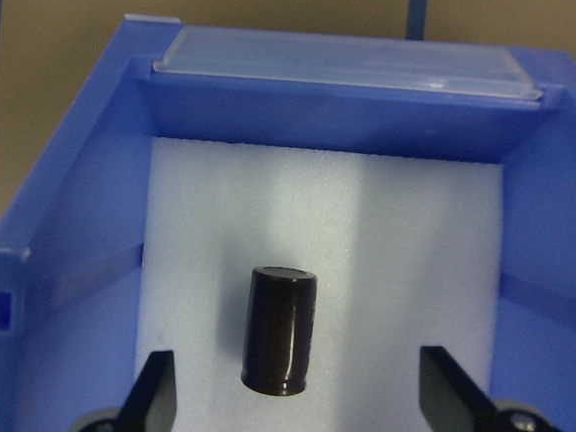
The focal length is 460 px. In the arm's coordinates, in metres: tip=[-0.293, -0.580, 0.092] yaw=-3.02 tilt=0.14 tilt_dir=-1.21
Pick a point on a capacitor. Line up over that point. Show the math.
Capacitor: pixel (281, 330)
Spot straight below the gripper: (292, 338)
Gap right in the image ≈ -0.005 m
Gap up in the image ≈ 0.004 m
Image right, in the arm's axes = (cos(yaw), sin(yaw)) = (cos(-3.02), sin(-3.02)) = (-0.993, -0.121)
Image up, in the arm's axes = (-sin(yaw), cos(yaw)) = (0.121, -0.993)
Move = gap right · image right + gap up · image up = -0.005 · (-0.993, -0.121) + 0.004 · (0.121, -0.993) = (0.005, -0.003) m
New position = tip + move = (-0.293, -0.580) + (0.005, -0.003) = (-0.288, -0.583) m
Distance to move = √(0.005² + (-0.003)²) = 0.006 m
Lined up before moving (within 0.02 m)? 0.006 < 0.02, so yes
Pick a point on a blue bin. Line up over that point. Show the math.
Blue bin: pixel (61, 254)
Spot straight below the gripper: (292, 338)
Gap right in the image ≈ -0.075 m
Gap up in the image ≈ 0.039 m
Image right, in the arm's axes = (cos(yaw), sin(yaw)) = (cos(-3.02), sin(-3.02)) = (-0.993, -0.121)
Image up, in the arm's axes = (-sin(yaw), cos(yaw)) = (0.121, -0.993)
Move = gap right · image right + gap up · image up = -0.075 · (-0.993, -0.121) + 0.039 · (0.121, -0.993) = (0.079, -0.030) m
New position = tip + move = (-0.293, -0.580) + (0.079, -0.030) = (-0.214, -0.610) m
Distance to move = √(0.079² + (-0.030)²) = 0.085 m
Lined up before moving (within 0.02 m)? 0.085 ≥ 0.02, so no
